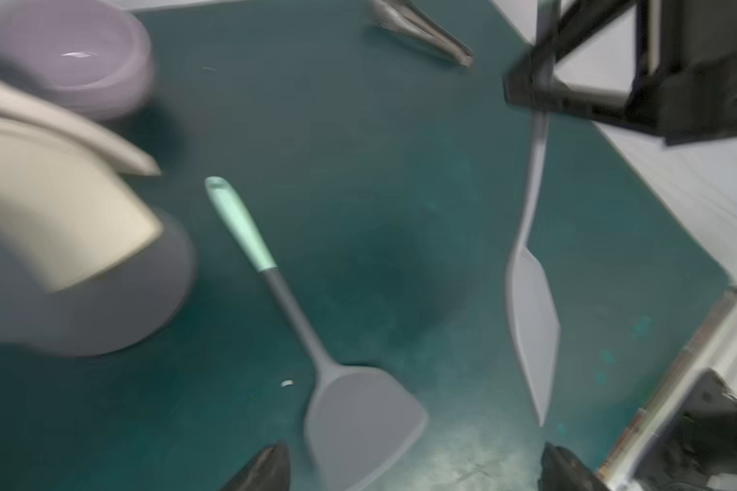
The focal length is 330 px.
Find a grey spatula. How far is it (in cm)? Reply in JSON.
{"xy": [366, 419], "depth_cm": 28.6}
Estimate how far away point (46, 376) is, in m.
0.26
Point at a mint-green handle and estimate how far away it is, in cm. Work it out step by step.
Location: (225, 199)
Edge pixels: (211, 176), (267, 269)
Span in the image = √((267 − 211)² + (269 − 176)²) = 109 px
Real span ≈ 11.5 cm
Distance from the camera = focal length × real span ÷ span in the image = 330 × 11.5 ÷ 109 = 34.8 cm
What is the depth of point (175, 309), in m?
0.29
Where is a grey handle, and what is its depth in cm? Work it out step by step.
Location: (323, 362)
Edge pixels: (265, 269), (328, 369)
Span in the image = √((328 − 265)² + (369 − 269)²) = 118 px
Real span ≈ 11.0 cm
Distance from the camera = focal length × real span ÷ span in the image = 330 × 11.0 ÷ 118 = 30.8 cm
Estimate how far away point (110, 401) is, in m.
0.26
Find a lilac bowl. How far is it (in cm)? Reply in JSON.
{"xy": [72, 40], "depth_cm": 32.0}
